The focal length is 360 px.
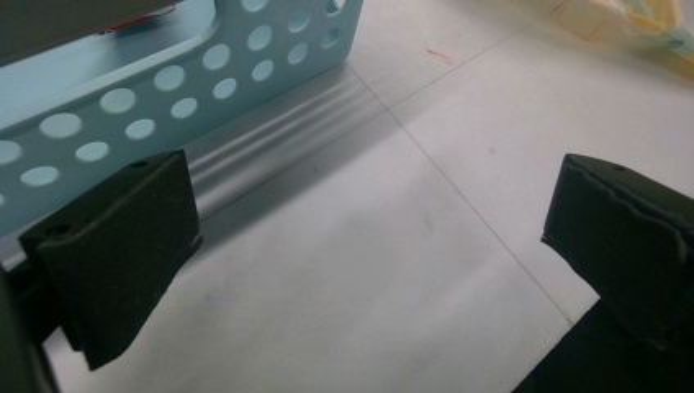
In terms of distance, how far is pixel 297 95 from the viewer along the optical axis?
147 millimetres

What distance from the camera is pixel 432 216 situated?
0.439ft

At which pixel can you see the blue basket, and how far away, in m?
(203,74), 0.107 m

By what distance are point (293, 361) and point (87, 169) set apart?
87mm

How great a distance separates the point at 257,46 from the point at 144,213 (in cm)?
6.9

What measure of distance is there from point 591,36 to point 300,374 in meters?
0.206

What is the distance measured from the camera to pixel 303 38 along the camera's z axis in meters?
0.122

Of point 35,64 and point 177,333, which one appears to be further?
point 35,64

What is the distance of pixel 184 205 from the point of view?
0.256 feet

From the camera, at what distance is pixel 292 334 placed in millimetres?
112

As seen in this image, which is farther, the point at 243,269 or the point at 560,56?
the point at 560,56

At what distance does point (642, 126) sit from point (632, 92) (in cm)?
1.9

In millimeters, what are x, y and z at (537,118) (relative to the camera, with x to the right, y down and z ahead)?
(86, -34, 157)

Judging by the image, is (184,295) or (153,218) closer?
(153,218)

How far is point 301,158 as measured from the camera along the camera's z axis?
0.136m

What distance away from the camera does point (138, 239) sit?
0.211ft

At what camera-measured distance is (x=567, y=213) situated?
0.077 metres

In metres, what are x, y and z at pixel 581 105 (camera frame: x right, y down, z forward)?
(0.110, -0.042, 0.163)
